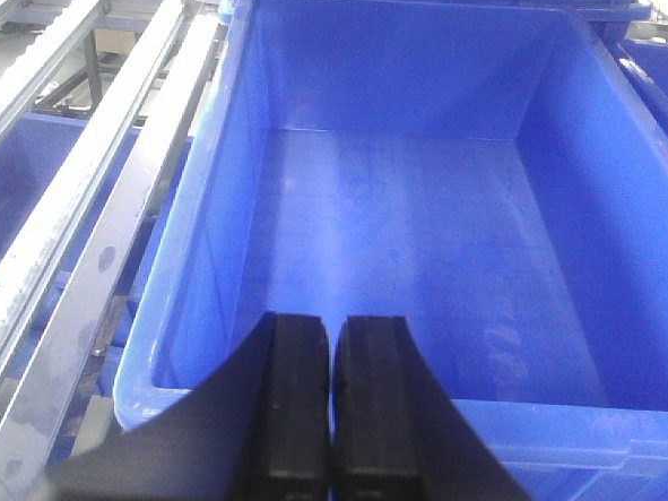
Give me the range from the camera to the surface at column 630, row 381. (Unit: centimeters)
Answer: 42.9
Give me the range from the camera to the surface at column 510, row 371. (Unit: centimeters)
Answer: 46.7
Give me the range from the camera to the surface at column 184, row 27. (Unit: centimeters)
Answer: 96.9
